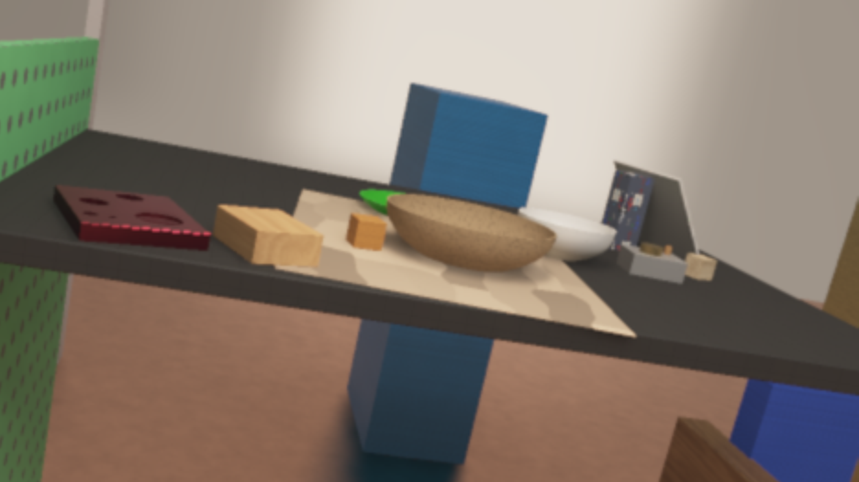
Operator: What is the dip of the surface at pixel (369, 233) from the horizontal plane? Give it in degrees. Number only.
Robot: 90
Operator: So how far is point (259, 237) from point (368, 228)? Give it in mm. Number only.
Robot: 194
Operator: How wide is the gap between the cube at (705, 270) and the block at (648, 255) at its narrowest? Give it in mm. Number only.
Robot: 38
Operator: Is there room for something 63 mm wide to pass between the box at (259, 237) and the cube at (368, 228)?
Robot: yes
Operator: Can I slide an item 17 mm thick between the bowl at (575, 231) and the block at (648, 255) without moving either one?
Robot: yes
